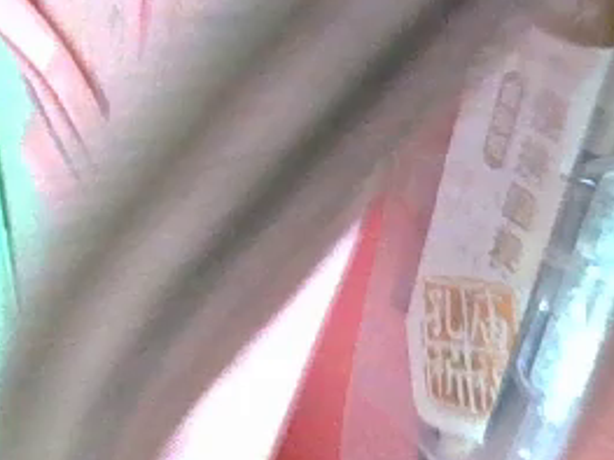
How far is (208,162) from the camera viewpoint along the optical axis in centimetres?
8.6

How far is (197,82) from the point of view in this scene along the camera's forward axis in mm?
84

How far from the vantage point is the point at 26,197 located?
0.516m

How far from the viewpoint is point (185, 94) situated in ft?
0.276

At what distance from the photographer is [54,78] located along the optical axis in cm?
33.2
